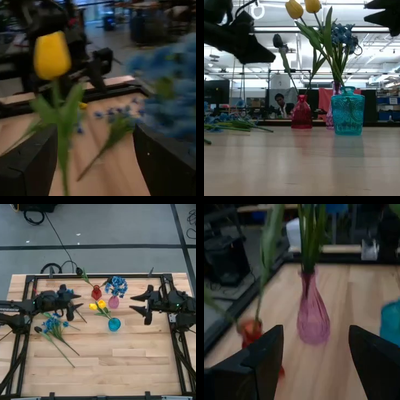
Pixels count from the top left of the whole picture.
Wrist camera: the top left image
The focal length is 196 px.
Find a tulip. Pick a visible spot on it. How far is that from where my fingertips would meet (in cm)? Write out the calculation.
Where the fingertips would meet: at (98, 130), depth ≈ 10.9 cm
Tulip: at (51, 54), depth ≈ 21.6 cm
Ahead = object depth - fingertip depth = 21.6 - 10.9 = 10.7 cm
Right of the fingertips ≈ -4.1 cm
Down from the fingertips ≈ -6.6 cm
Distance = √(ahead² + right² + down²) = √(10.7² + (-4.1)² + (-6.6)²) = 13.2 cm
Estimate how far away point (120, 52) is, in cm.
388.9
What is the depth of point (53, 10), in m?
0.40
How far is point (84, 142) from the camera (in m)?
0.53
